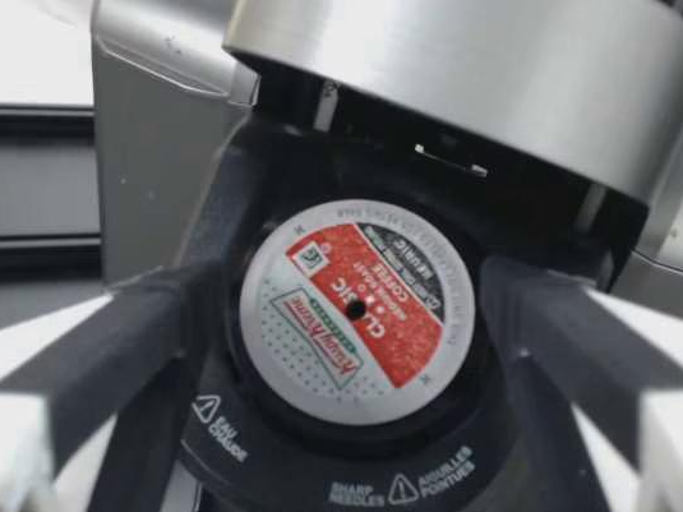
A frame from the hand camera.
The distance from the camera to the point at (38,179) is 0.62 meters.
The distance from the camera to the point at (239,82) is 0.24 meters.
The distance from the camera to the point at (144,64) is 0.25 meters.
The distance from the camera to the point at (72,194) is 0.62 meters.
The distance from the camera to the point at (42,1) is 0.82 meters.
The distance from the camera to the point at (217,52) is 0.24 meters.
